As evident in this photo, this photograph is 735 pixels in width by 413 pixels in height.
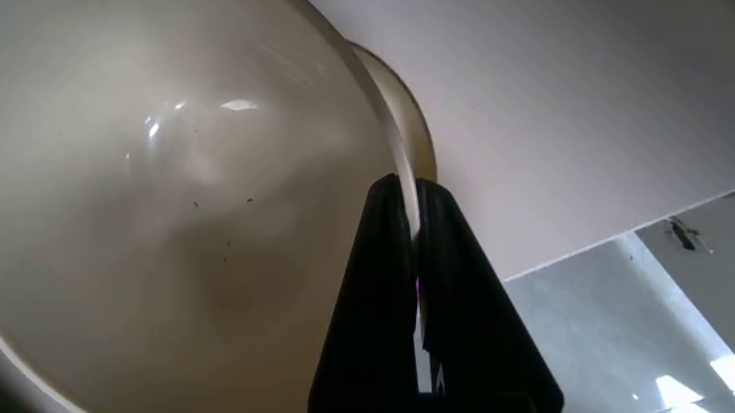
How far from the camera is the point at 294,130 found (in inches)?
7.13

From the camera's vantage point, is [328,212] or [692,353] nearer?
[328,212]

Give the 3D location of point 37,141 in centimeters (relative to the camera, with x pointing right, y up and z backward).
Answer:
(-12.3, 2.4, -16.2)

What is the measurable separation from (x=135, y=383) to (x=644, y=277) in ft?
1.88

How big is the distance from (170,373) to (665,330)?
56.8 centimetres

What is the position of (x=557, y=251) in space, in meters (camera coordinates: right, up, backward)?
(0.088, -0.021, -0.197)

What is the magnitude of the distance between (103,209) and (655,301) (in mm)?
593

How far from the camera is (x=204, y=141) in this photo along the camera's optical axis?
0.19m

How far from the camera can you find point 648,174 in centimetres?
18.9

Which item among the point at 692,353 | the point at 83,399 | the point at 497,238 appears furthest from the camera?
the point at 692,353

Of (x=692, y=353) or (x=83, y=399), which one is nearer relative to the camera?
(x=83, y=399)

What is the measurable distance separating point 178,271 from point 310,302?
2.41 inches

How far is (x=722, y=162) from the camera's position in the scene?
0.590ft

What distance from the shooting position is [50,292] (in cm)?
16.5

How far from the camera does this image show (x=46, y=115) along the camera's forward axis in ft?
0.53

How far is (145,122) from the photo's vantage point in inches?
7.21

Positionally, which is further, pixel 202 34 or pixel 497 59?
pixel 497 59

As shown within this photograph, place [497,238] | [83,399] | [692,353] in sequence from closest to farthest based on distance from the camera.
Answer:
[83,399]
[497,238]
[692,353]

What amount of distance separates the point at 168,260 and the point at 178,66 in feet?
0.27

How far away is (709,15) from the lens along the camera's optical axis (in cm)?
18.0

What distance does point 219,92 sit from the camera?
0.18 m

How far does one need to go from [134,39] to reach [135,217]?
0.243ft

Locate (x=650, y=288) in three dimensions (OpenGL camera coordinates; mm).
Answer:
(355, -102, -527)
